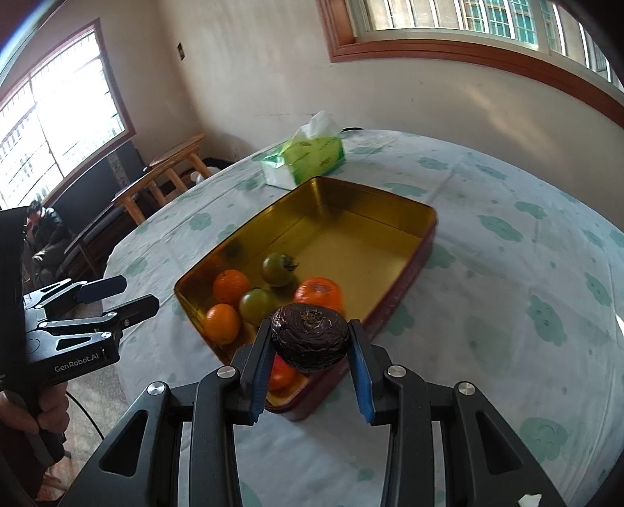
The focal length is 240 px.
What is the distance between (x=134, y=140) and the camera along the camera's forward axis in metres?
1.830

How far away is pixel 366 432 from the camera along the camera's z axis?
5.62 inches

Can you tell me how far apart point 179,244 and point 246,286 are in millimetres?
209

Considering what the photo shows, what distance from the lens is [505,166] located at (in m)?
0.344

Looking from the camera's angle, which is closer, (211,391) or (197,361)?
(211,391)

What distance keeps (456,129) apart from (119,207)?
2.343 metres

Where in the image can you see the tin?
(424,233)

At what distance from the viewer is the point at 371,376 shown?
0.074 m

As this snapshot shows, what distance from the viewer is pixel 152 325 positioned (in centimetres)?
25.5

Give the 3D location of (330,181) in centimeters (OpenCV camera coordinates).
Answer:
(2.7, -11.0, 30.1)

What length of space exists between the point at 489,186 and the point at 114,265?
2.379ft

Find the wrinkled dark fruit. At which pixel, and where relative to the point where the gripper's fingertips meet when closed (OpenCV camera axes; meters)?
(309,337), offset (-0.001, -0.005, -0.029)

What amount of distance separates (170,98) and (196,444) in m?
3.003

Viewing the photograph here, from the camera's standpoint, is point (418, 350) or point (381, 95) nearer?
point (418, 350)

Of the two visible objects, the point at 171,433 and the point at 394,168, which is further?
the point at 394,168

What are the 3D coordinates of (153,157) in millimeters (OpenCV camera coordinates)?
(-1750, -1208, 2073)

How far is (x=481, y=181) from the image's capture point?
1.053 ft

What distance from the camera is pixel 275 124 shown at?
1231 mm

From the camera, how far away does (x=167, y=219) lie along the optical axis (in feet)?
1.470
